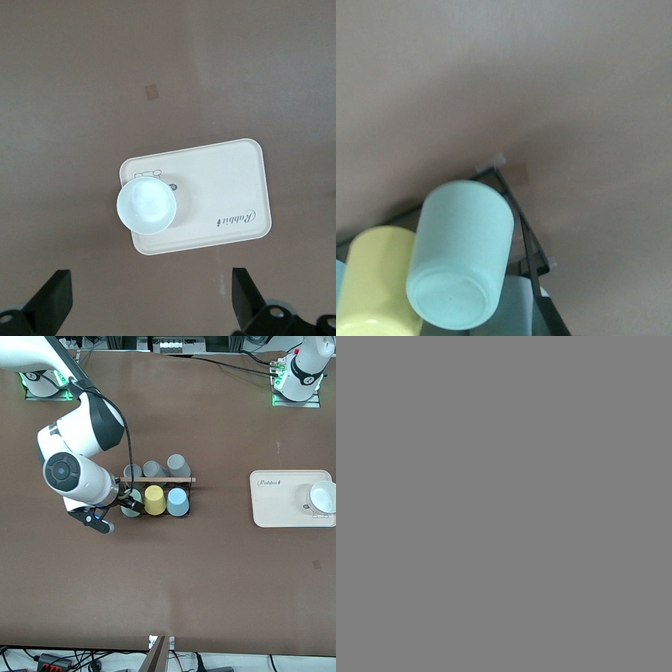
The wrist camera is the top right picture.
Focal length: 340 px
From the hand camera's perspective, the mint green cup at (x=461, y=256) is offset from the gripper centerline by 0.008 metres up.
The remaining forward travel before the fingers are even with the mint green cup at (x=461, y=256) is 0.042 metres.
In this image, the mint green cup at (x=461, y=256) sits on the gripper's right.
